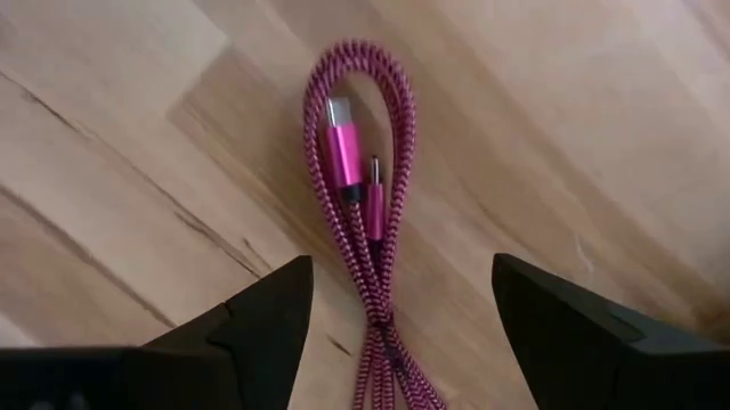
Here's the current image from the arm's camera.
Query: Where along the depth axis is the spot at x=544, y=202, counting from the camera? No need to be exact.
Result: Depth: 12 cm.
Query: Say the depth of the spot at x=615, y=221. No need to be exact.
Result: About 12 cm from the camera.
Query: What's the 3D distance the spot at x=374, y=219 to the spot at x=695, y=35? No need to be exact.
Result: That's roughly 11 cm.
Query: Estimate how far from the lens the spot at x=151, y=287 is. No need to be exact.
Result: That's 14 cm.
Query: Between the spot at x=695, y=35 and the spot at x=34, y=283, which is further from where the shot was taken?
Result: The spot at x=34, y=283.
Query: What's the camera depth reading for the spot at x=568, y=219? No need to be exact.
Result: That's 12 cm.
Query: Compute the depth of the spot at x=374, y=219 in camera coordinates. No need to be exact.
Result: It's 12 cm away.
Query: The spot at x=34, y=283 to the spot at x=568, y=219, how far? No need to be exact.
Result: My estimate is 20 cm.
